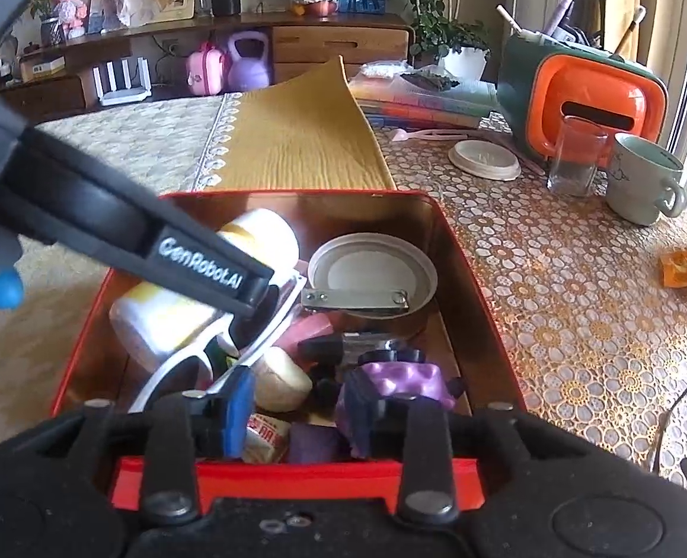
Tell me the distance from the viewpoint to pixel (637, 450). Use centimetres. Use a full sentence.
The range from the camera to pixel (637, 450) is 20 centimeters.
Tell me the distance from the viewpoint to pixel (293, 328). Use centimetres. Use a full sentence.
The range from the camera to pixel (293, 328) is 22 centimeters.
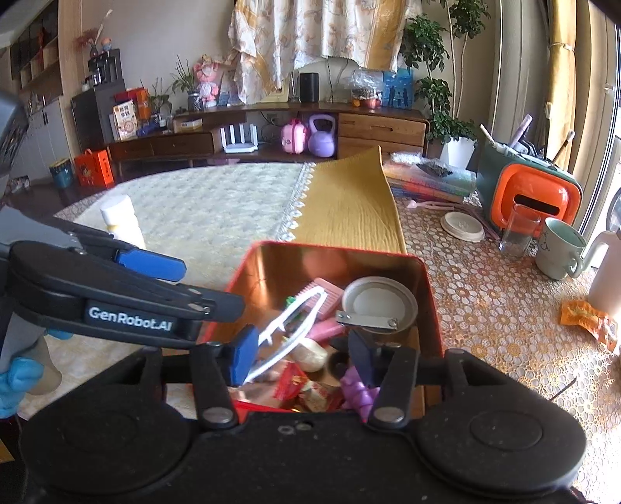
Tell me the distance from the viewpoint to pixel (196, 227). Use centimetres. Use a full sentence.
The range from the camera to pixel (196, 227) is 45 centimeters.
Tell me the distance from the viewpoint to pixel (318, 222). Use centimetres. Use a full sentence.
The range from the camera to pixel (318, 222) is 46 centimeters.
